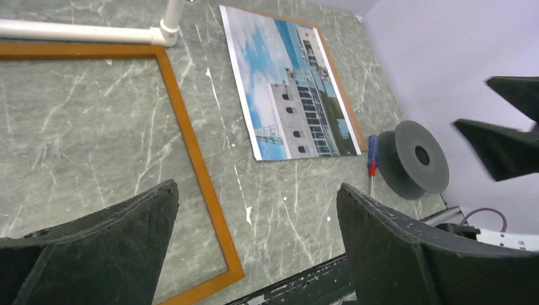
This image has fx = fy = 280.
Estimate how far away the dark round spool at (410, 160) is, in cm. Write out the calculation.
True span: about 16.2 cm
Endpoints: (395, 131), (427, 191)
Span in the image = sqrt((427 - 395)^2 + (191 - 131)^2) = 68 px
Distance = focal length * true span / span in the image = 280 * 16.2 / 68 = 66.7 cm
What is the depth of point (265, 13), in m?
0.718
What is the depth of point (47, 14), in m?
0.452
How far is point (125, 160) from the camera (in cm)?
42.3
